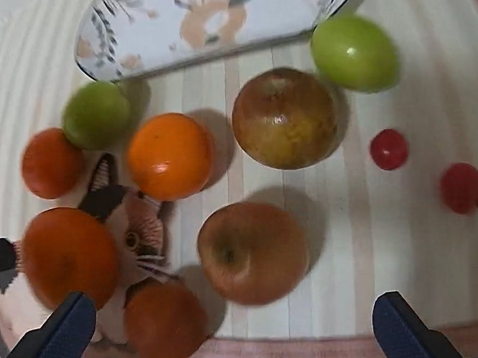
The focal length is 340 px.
Query: With a dark bar growing down from the image's top, would the green apple at pixel [352, 52] stay uncovered longer than the small orange at pixel [170, 155]?
Result: no
Query: If this image were projected onto a see-through screen, is the green apple at pixel [352, 52] on the right or left for viewers behind the screen?
Result: left
Query: A list of the two items meant to run from left to right was accidentally written right to left. Which item heads that mistaken list, the brownish apple at pixel [252, 244] or the small orange at pixel [170, 155]?
Result: the brownish apple
Query: Reading the image from its right edge, does the small orange at pixel [170, 155] come later than the brownish apple at pixel [252, 244]?
Result: yes
Query: If a level laser beam moves downward across the image from its top, which of the brownish apple at pixel [252, 244] or the small orange at pixel [170, 155] does it cross first?
Result: the small orange
